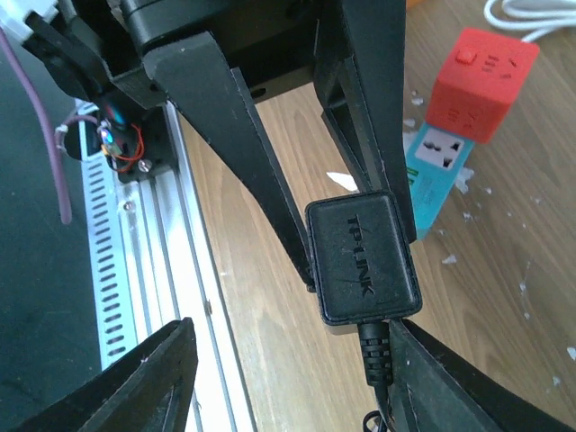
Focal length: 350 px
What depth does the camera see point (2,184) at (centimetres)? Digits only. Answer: 43.8
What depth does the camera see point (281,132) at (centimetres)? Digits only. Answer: 39.2
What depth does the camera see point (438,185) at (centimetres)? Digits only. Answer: 30.7
